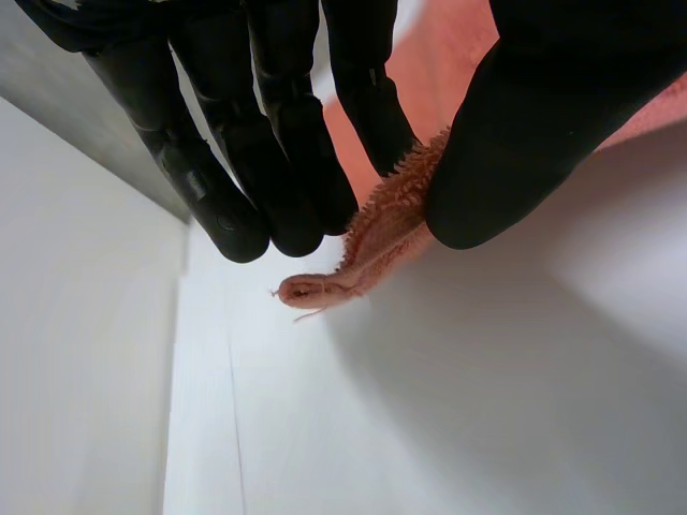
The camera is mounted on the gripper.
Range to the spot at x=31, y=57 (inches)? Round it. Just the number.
19
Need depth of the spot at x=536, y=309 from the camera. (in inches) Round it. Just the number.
6
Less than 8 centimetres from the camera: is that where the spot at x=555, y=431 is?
no
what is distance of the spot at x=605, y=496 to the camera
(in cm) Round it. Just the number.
12
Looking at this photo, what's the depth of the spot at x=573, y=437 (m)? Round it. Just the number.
0.14
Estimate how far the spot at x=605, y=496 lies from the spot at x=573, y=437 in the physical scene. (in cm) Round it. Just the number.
2
